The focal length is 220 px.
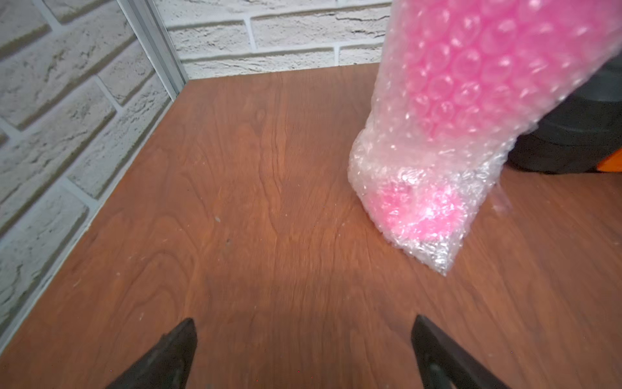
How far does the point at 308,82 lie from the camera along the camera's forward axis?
0.345 meters

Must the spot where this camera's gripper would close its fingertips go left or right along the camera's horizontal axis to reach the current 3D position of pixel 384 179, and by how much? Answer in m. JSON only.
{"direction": "right", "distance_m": 0.049}

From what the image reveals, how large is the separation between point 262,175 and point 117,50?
28.9 cm

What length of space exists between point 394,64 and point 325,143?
5.94 inches

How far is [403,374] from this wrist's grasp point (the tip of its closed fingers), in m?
0.074

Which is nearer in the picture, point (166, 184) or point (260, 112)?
point (166, 184)

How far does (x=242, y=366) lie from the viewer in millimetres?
133

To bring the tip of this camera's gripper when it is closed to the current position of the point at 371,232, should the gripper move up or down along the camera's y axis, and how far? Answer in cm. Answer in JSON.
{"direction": "up", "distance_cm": 2.5}

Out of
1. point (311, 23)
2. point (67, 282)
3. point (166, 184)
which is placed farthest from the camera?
point (311, 23)

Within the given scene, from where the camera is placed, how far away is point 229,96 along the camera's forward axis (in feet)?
1.124

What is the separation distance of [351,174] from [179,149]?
22.6cm

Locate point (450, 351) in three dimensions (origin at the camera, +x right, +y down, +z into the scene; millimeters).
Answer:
(48, 47, 72)

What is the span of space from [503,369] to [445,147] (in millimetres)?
120

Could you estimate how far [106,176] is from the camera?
286mm

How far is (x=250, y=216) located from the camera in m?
0.201

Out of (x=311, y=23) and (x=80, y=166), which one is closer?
(x=80, y=166)

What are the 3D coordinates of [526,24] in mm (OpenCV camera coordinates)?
(69, -51, 68)

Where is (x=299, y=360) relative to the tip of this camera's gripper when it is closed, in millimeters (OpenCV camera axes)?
(-5, 41, 37)

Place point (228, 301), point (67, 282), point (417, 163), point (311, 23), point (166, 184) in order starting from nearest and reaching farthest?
point (417, 163)
point (228, 301)
point (67, 282)
point (166, 184)
point (311, 23)

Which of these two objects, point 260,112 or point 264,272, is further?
point 260,112

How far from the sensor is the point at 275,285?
6.33 inches

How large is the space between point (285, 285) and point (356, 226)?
7.2 centimetres

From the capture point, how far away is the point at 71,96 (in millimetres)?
248

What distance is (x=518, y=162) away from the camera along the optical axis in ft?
0.635

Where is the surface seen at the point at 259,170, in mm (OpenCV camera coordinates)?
(-51, -29, 236)

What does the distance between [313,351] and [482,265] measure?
13.0cm

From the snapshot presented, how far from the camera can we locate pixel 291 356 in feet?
0.438
